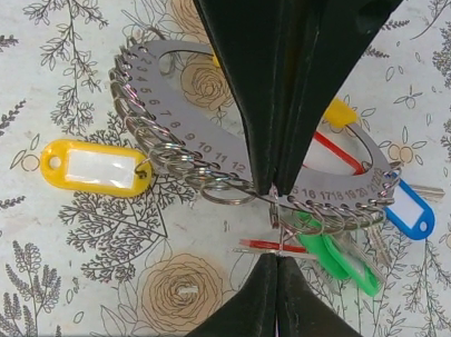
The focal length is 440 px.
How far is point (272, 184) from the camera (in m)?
0.15
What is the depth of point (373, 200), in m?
0.18
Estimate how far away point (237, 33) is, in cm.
9.3
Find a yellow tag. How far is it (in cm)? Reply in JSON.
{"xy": [79, 166], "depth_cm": 19.0}
